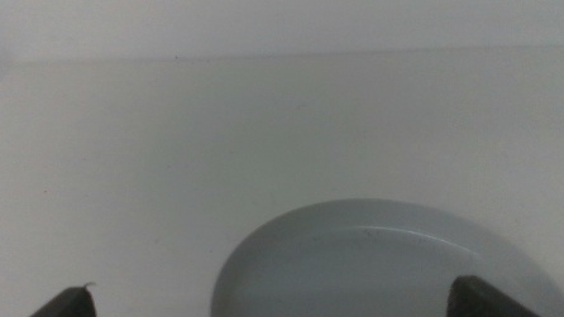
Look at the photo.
Distance of the spot at pixel (486,210) relative to the spot at pixel (219,201) in cm? approximately 18.1cm
Distance of the spot at pixel (498,138) relative to the spot at pixel (61,59) in cm? approximately 43.4cm
Distance of the spot at pixel (288,201) relative to the spot at pixel (214,174) in cm? approximately 6.4cm
How do the spot at pixel (61,59) and the spot at pixel (486,210) compare, which is closer to the camera? the spot at pixel (486,210)
the spot at pixel (219,201) further than 50cm from cam no
